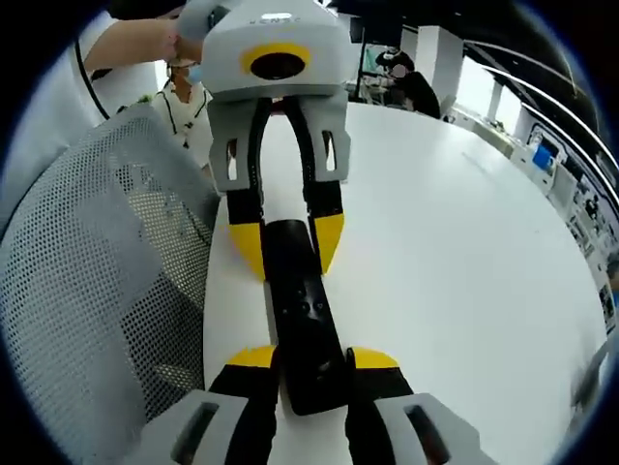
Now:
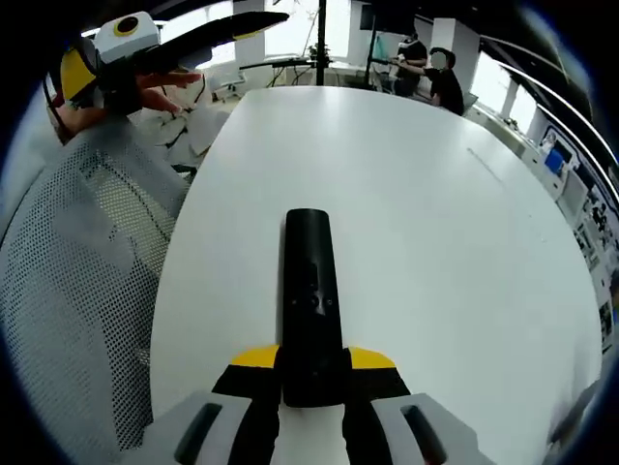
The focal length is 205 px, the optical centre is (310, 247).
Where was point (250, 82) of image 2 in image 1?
hidden
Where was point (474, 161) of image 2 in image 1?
[464, 163]
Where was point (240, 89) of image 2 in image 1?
hidden
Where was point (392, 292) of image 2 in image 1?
[422, 269]
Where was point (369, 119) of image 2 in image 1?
[369, 129]
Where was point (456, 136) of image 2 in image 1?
[447, 142]
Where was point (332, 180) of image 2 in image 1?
[352, 182]
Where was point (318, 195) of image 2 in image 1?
[344, 194]
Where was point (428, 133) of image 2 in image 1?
[421, 140]
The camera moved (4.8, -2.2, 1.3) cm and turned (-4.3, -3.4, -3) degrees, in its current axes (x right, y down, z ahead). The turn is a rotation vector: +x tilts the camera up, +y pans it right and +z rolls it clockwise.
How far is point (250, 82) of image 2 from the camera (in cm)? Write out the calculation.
In image 1: hidden, so can't triangulate
Estimated depth ≈ 256.9 cm
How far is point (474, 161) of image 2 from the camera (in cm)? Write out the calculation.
In image 1: (464, 163)
Lens distortion: too large to triangulate
Estimated depth ≈ 31.8 cm
